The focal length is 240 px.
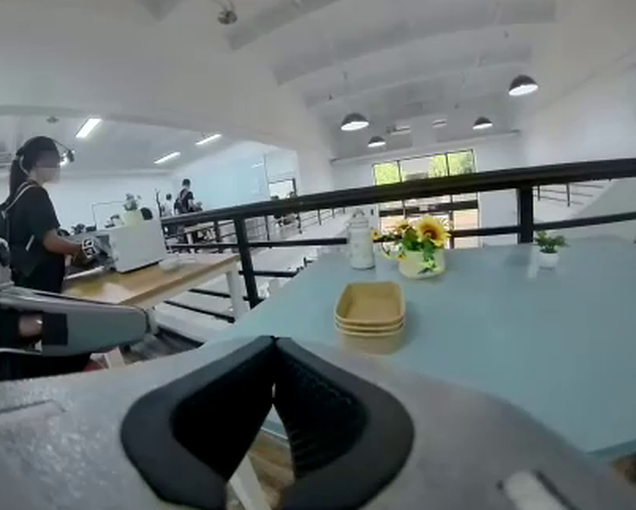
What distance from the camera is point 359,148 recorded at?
245.05 inches

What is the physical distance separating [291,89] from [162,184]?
3.680m

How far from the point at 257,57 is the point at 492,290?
15.238 feet

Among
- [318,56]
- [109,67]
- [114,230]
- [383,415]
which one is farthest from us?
[318,56]

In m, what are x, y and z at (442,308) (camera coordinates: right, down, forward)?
(0.266, 0.116, 0.502)

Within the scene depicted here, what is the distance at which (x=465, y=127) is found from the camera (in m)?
5.081

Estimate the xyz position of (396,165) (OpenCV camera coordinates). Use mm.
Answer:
(2122, -2297, 6046)

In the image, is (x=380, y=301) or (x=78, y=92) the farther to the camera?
(x=78, y=92)

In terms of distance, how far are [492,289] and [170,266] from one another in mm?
1201

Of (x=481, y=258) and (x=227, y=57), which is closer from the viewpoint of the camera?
(x=481, y=258)

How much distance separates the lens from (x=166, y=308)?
7.022ft

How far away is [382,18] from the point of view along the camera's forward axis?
265.7 centimetres

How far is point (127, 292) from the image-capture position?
0.764 meters

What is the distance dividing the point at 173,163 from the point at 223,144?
131.5 centimetres

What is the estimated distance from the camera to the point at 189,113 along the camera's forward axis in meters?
2.459

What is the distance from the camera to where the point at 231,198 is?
518.3cm

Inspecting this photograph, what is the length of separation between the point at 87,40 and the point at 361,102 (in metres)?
5.187

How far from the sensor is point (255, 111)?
3.602 metres

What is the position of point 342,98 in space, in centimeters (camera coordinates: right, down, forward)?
(65.4, -341.0, 470.2)

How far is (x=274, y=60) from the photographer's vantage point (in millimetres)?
3404

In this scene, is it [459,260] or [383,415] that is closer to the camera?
[383,415]

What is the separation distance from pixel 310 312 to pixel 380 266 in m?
0.345

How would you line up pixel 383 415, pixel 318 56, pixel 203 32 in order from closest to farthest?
1. pixel 383 415
2. pixel 203 32
3. pixel 318 56
